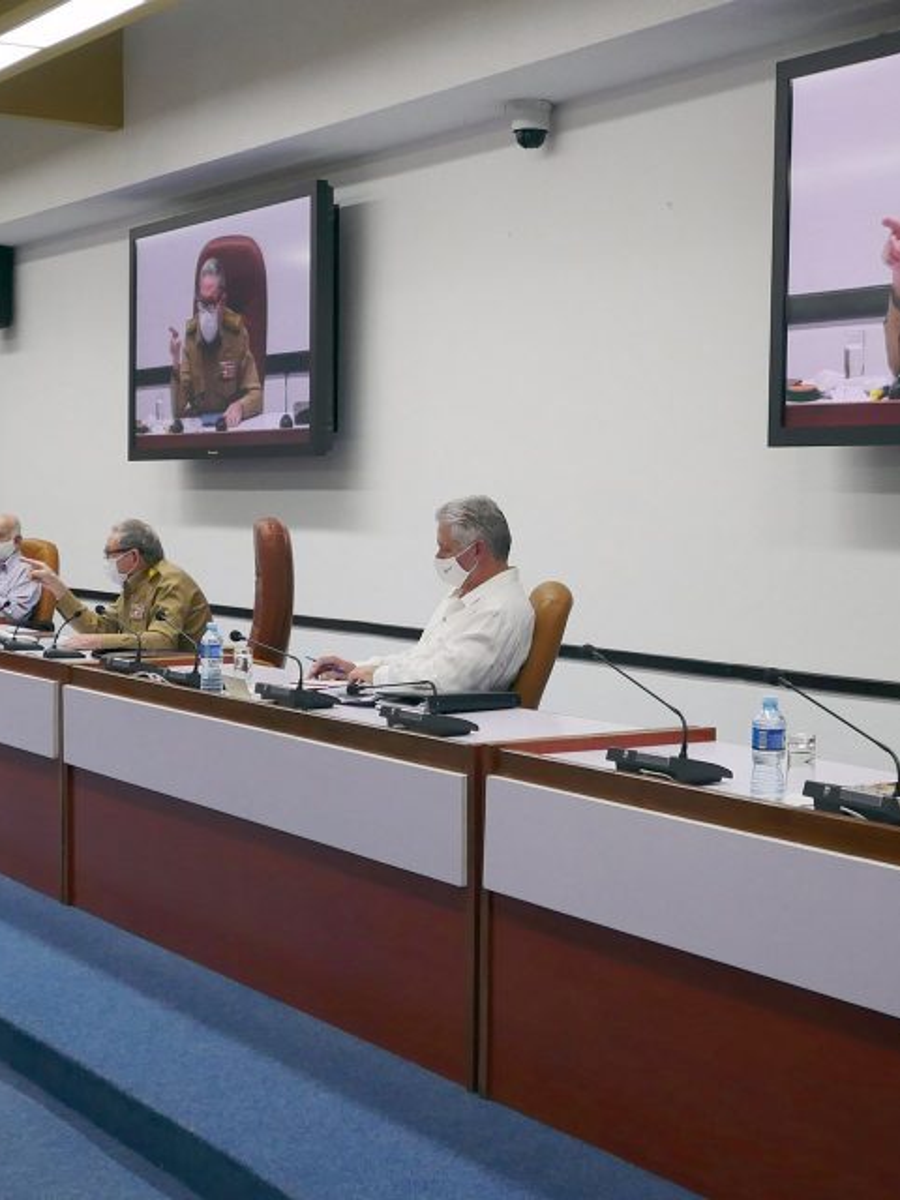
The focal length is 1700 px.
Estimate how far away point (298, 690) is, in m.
3.576
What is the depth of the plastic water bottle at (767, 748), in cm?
278.7
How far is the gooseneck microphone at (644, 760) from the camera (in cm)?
274.4
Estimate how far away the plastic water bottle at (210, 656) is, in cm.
396.1
